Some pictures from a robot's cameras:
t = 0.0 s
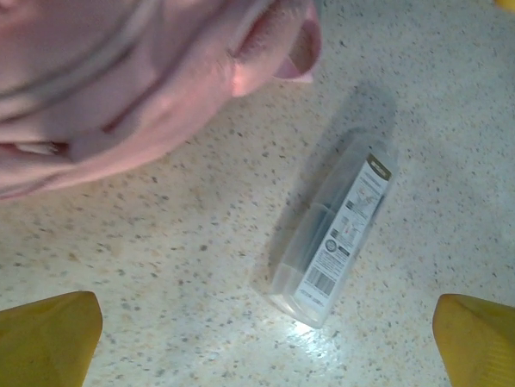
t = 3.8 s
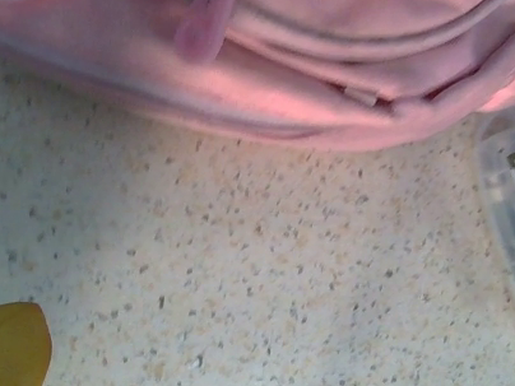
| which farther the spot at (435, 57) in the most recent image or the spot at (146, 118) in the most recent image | spot at (146, 118) in the most recent image |
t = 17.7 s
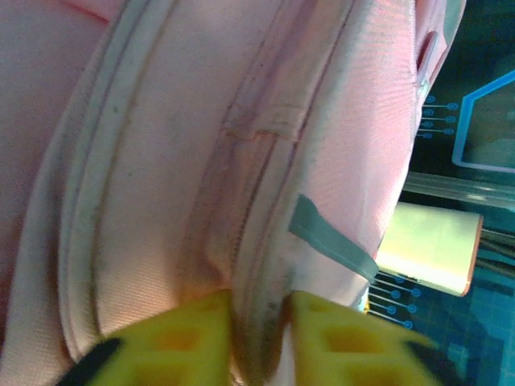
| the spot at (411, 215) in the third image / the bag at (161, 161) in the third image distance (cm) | 55 |
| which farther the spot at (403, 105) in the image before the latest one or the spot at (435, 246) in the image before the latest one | spot at (435, 246) in the image before the latest one |
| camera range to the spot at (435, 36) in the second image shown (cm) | 15 |
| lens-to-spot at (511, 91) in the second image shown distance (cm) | 20 |
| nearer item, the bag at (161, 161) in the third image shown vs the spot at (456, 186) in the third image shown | bag at (161, 161) in the third image shown |
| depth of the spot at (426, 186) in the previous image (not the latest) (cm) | 24 |
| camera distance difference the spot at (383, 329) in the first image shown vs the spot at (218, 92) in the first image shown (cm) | 8 |
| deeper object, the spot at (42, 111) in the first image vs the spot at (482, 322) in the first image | spot at (42, 111) in the first image |
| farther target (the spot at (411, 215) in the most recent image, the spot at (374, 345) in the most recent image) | spot at (411, 215) in the most recent image |
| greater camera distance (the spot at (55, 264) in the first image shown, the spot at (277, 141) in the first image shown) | spot at (277, 141) in the first image shown |
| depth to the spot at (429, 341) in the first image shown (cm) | 26 |
